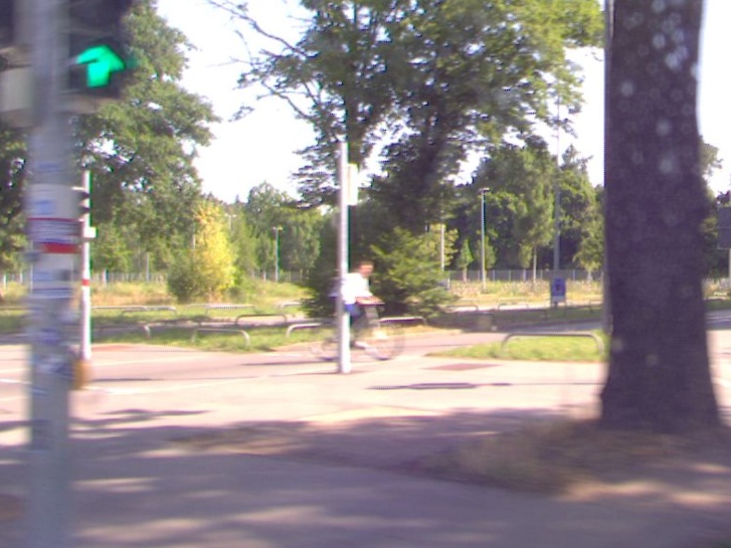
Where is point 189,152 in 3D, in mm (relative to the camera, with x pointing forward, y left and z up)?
(56387, 9106, 6319)

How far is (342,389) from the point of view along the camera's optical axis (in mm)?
13134

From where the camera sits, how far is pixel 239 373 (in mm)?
16245

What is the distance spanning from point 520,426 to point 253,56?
21912 millimetres

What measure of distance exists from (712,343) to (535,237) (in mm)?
50746

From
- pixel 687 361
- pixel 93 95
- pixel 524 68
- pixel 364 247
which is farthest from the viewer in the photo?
pixel 364 247

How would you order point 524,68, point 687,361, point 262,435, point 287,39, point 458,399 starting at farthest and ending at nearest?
point 287,39 > point 524,68 > point 458,399 > point 262,435 > point 687,361

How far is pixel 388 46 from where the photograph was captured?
25.9 metres

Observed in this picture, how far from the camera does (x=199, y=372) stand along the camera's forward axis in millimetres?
16731

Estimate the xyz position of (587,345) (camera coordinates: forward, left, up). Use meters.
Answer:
(18.53, -4.24, -1.32)

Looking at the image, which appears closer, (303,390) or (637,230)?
(637,230)

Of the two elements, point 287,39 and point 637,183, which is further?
point 287,39

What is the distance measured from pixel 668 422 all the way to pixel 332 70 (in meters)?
21.9

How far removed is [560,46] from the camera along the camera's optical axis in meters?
25.0

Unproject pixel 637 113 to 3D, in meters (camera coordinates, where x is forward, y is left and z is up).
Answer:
(7.51, -2.12, 1.22)

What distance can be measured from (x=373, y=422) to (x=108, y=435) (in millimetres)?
2326

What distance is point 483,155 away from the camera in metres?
30.5

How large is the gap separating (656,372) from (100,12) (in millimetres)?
4689

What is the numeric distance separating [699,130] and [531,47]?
2154 cm

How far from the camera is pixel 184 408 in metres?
11.3

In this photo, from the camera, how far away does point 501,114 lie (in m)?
28.8

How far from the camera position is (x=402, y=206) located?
2779 cm
